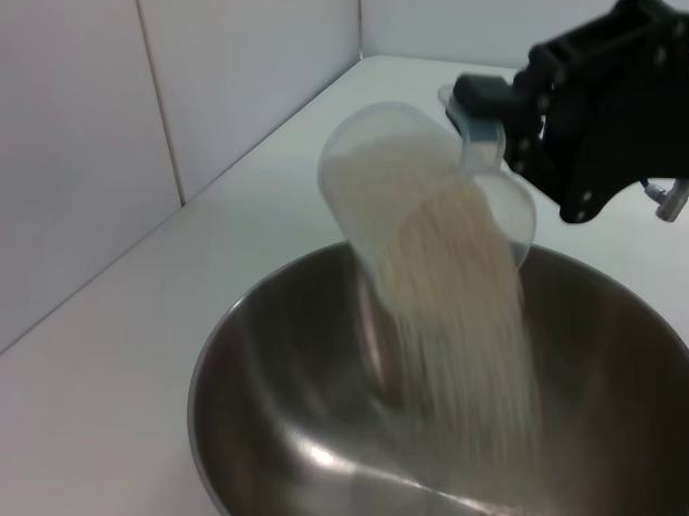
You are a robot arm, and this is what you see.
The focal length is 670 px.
1. Say the depth of the bowl at column 220, row 365. Answer in metres. Tell me briefly.
The camera is 0.318 m from the bowl at column 220, row 365.
2. Tell me the distance from the viewpoint to point column 322, row 278. Answer in metres. Tell me briefly.
I'd say 0.372 m.
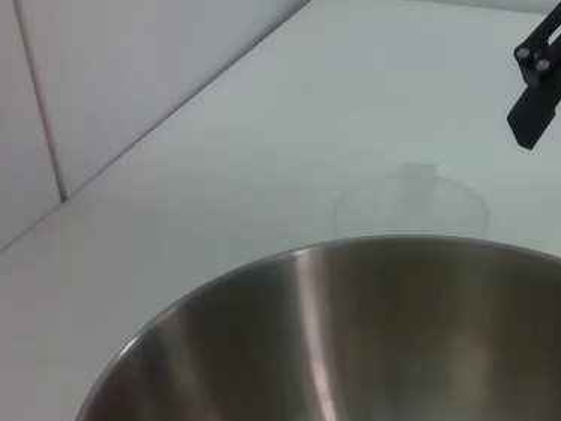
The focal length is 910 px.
3. Say the depth of point column 41, row 193. Answer in metres. Tell me briefly.
The camera is 0.559 m from point column 41, row 193.
4. Tell me the distance from the viewpoint to point column 239, row 32. Answer in metres. Tell me briefly.
I'd say 0.744 m.
